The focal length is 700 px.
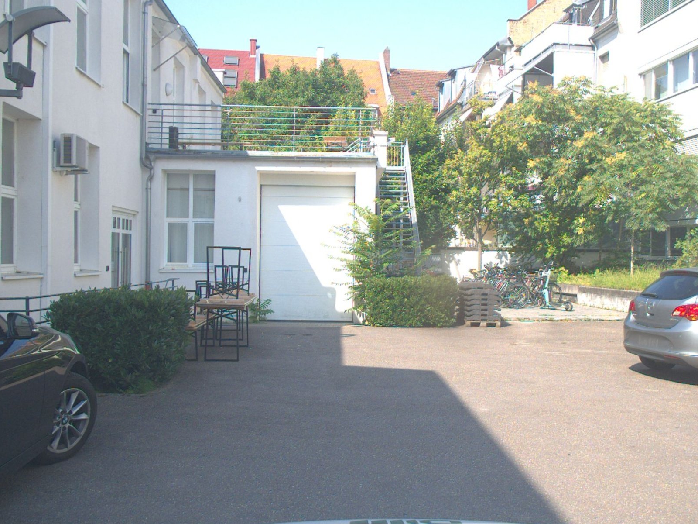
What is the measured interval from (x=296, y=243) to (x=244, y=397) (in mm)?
11048

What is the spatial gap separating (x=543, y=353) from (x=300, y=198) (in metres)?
8.57

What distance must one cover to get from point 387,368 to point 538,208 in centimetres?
1870

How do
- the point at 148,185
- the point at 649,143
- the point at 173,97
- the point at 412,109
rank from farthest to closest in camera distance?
the point at 412,109
the point at 649,143
the point at 173,97
the point at 148,185

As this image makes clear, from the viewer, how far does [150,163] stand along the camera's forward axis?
17.6 metres

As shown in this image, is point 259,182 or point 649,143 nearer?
point 259,182

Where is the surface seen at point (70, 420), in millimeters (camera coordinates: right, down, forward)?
(-1967, 1065, 5032)

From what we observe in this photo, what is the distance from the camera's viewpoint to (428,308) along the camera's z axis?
15.7 m

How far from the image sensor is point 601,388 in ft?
27.6

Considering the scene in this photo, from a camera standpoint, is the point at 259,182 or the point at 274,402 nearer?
the point at 274,402

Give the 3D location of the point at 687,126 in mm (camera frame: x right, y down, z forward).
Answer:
(12451, -4734, 25565)

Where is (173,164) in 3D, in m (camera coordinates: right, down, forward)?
(-4.35, -2.30, 17.57)

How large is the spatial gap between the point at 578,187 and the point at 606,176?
91.1 inches

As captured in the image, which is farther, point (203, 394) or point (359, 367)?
point (359, 367)

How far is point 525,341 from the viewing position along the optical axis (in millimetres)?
13904

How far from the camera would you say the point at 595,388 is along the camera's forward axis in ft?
27.7

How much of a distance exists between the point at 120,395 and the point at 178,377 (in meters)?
1.21

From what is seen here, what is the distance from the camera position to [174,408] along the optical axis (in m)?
6.89

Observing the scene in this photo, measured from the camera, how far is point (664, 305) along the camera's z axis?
29.5 feet

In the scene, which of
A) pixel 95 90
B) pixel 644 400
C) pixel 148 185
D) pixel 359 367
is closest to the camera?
pixel 644 400

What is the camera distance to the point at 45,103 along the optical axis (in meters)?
11.6

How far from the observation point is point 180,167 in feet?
57.7

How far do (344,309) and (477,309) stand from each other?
382cm
